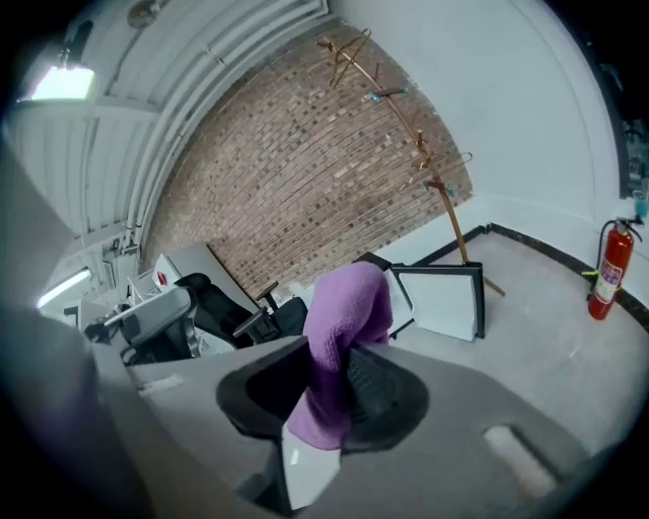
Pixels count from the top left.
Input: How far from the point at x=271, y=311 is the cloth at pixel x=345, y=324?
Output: 1914 mm
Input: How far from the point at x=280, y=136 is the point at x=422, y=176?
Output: 1196 mm
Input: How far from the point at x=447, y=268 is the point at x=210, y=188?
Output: 1965 mm
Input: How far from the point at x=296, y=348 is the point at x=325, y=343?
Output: 18 mm
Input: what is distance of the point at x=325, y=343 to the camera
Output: 88 mm
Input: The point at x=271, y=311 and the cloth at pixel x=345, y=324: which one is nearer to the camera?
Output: the cloth at pixel x=345, y=324
